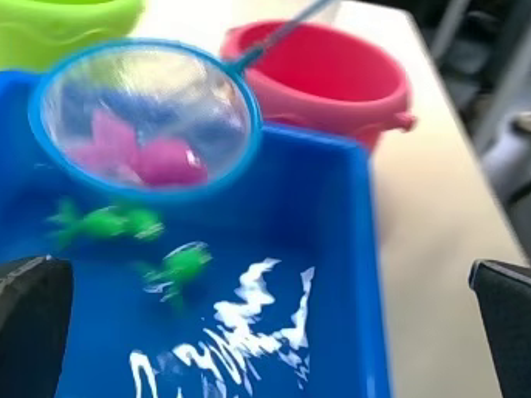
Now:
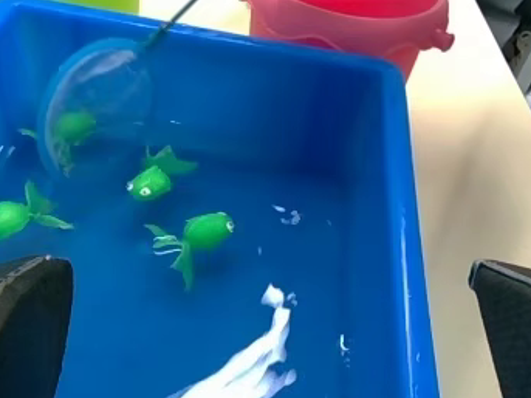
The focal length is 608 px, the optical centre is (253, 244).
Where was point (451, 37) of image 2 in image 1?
[412, 119]
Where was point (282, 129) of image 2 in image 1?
[257, 199]
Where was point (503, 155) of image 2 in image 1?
[461, 222]
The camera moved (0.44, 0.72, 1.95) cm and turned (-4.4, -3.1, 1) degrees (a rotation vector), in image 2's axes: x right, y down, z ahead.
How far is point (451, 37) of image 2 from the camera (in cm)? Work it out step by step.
Same point in image 1: (412, 119)
Lens distortion: small
With the camera's turn undone = (412, 119) rotated by (4.4, 3.1, -1) degrees = (448, 64)
Disparity in y = 64 − 37 = 27 px
Pixels from centre = 64 − 244 = -180 px
Depth = (focal length × move down − pixels from centre × move ahead) ÷ disparity = (608 × 0.72 − (-180) × 1.95) ÷ 27 = (437.76 − (-351)) ÷ 27 = 788.76 ÷ 27 = 29.2 cm
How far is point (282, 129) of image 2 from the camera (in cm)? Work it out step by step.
Same point in image 1: (257, 199)
Lens distortion: small
With the camera's turn undone = (257, 199) rotated by (4.4, 3.1, -1) degrees = (289, 151)
Disparity in y = 151 − 129 = 22 px
Pixels from centre = 151 − 244 = -93 px
Depth = (focal length × move down − pixels from centre × move ahead) ÷ disparity = (608 × 0.72 − (-93) × 1.95) ÷ 22 = (437.76 − (-181.35)) ÷ 22 = 619.11 ÷ 22 = 28.1 cm
